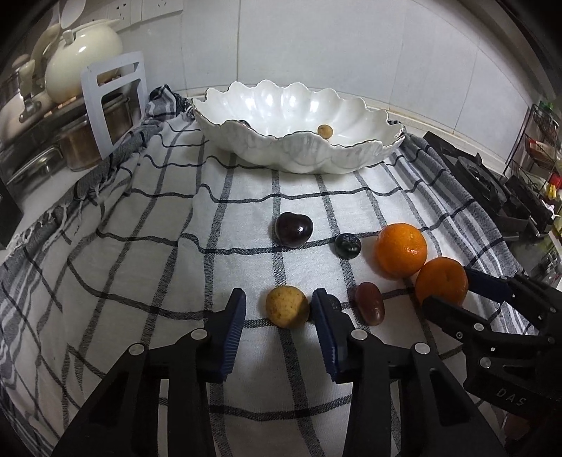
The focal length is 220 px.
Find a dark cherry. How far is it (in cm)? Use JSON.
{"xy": [293, 229], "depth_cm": 16.1}
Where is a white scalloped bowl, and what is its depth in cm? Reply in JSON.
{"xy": [283, 118], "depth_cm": 33.4}
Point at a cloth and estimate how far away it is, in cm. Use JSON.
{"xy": [125, 264], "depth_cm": 14.8}
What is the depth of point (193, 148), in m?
0.27
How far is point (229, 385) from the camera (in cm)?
10.3
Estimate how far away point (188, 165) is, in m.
0.24
